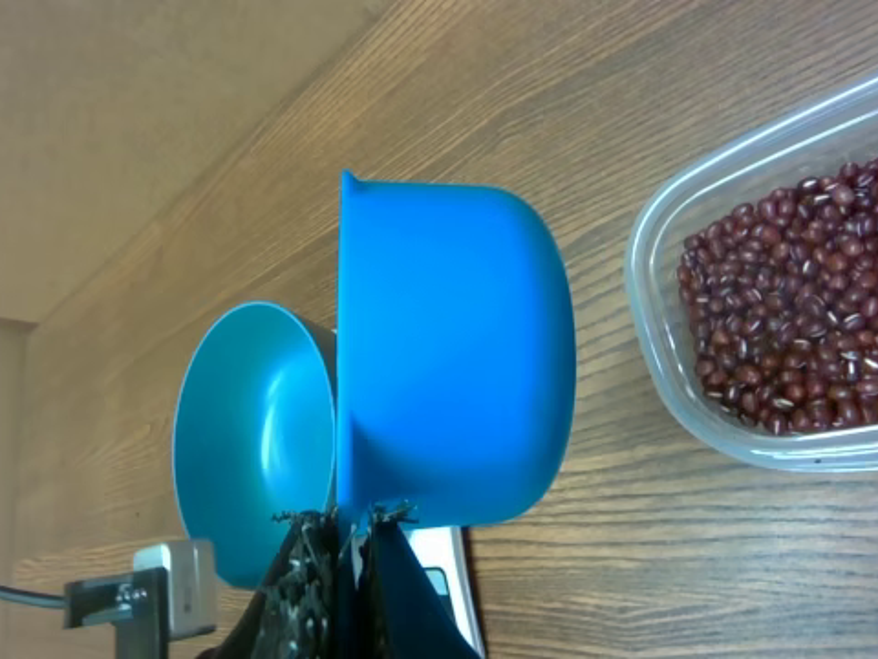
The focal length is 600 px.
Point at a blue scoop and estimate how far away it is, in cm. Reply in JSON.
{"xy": [454, 348], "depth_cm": 9.8}
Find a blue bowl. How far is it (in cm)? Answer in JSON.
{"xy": [255, 405], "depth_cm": 43.0}
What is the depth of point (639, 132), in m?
0.313
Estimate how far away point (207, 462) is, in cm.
41.2
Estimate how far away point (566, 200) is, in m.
0.337
